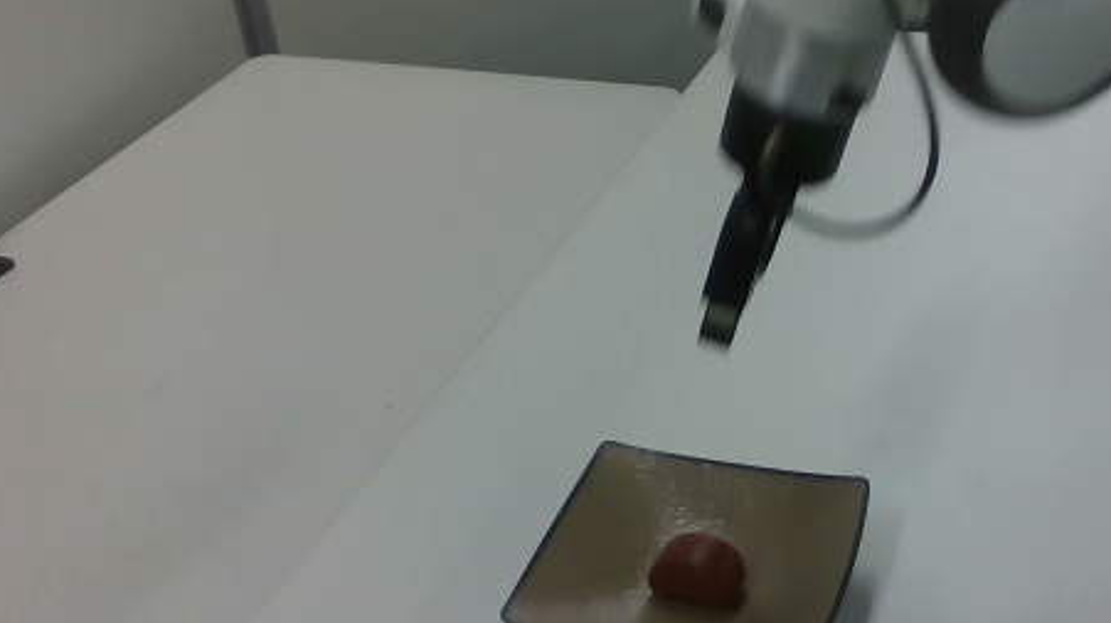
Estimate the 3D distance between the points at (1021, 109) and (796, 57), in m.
0.131
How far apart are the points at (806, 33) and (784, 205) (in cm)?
12.5
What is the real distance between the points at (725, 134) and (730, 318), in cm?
11.2
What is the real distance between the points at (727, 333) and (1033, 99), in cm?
26.2
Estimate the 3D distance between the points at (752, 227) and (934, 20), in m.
0.171
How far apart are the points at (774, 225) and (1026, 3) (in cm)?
23.8
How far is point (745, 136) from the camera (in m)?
0.873
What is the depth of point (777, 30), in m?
0.820
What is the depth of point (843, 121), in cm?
86.4
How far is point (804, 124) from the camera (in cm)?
85.4
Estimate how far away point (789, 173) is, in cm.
87.5
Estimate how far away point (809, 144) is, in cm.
86.3
